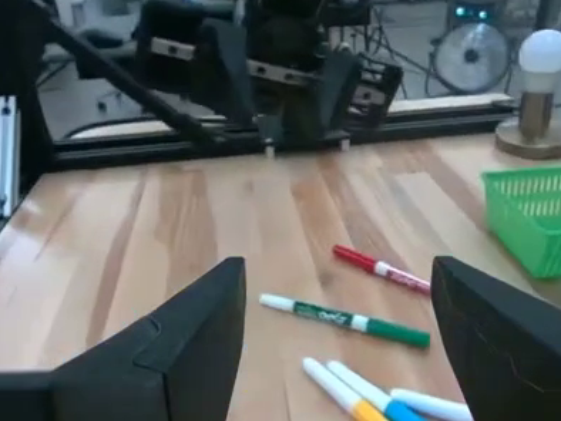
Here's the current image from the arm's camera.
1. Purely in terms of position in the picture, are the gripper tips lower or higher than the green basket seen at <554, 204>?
Lower.
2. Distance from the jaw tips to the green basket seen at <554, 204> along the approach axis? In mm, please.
340 mm.
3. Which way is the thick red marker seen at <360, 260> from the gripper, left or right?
Right.
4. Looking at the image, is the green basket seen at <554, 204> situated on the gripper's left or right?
Right.
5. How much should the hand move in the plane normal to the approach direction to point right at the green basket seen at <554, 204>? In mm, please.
Right: 253 mm; down: 120 mm.
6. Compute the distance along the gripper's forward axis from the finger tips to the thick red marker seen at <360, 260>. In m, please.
0.27 m.
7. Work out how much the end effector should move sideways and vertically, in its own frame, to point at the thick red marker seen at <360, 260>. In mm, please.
Right: 48 mm; down: 149 mm.
